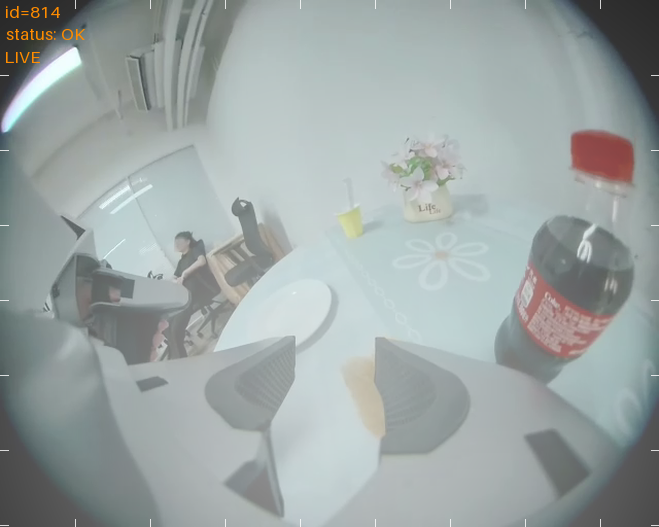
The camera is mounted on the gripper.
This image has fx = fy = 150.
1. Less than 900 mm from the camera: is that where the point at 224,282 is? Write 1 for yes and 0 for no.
0
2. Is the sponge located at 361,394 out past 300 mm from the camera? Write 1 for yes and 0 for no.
0
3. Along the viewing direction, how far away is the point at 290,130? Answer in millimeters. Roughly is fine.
847
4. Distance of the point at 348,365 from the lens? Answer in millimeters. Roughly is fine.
142
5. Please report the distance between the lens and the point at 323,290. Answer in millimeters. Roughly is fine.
251
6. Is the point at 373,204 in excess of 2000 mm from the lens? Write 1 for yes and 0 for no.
0
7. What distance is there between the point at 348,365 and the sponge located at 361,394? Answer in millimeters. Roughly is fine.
33
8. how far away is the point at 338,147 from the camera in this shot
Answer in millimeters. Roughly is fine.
752
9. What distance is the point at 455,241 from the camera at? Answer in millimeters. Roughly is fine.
231
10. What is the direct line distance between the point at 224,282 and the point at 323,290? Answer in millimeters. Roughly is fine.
1871
